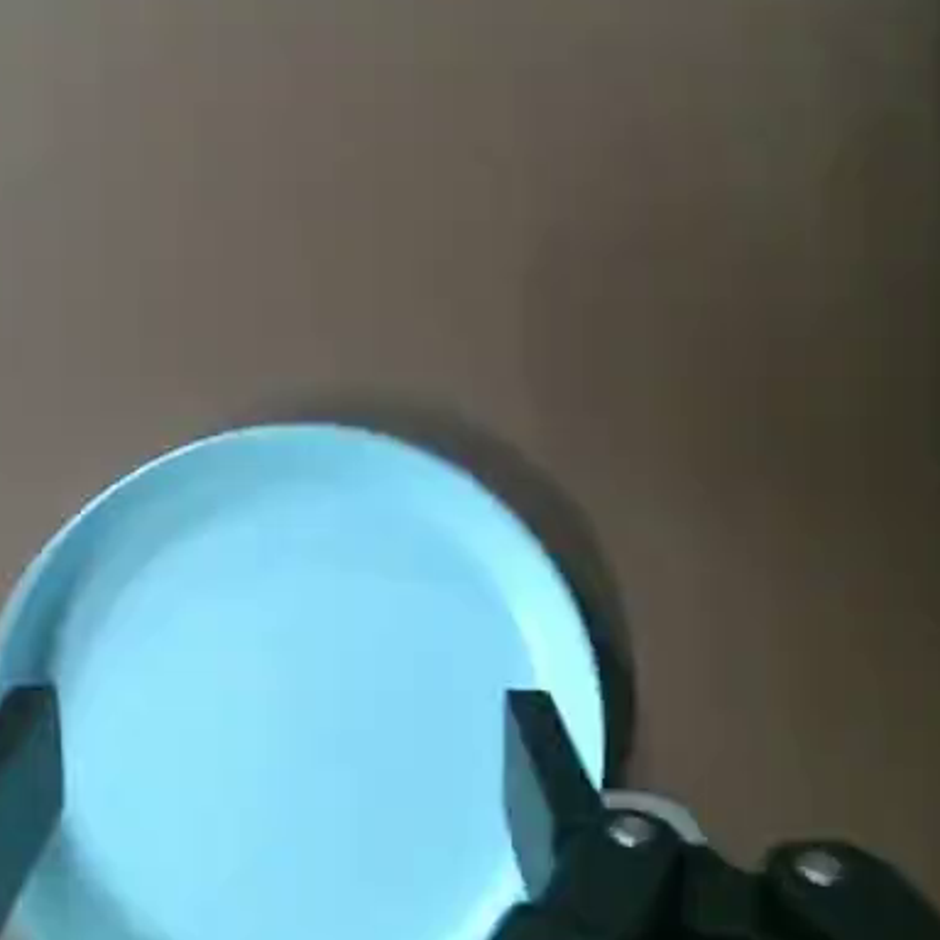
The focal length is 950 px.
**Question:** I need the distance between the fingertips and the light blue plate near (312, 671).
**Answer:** 142 millimetres

